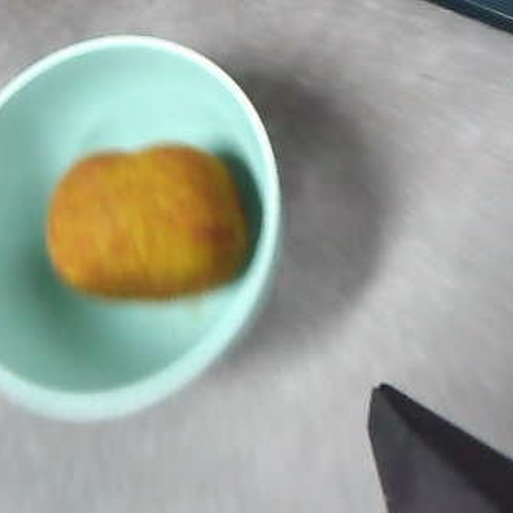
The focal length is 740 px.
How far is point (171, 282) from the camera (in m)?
0.240
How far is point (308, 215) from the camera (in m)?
0.264
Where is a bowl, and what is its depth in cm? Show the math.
Location: (76, 358)
Edges: (108, 36), (108, 417)
Size in the image = 417 - 36 = 381 px
Physical size ~ 12.6 cm
Depth = focal length * physical size / size in the image = 740 * 12.6 / 381 = 24.5 cm
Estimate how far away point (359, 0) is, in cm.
27.5
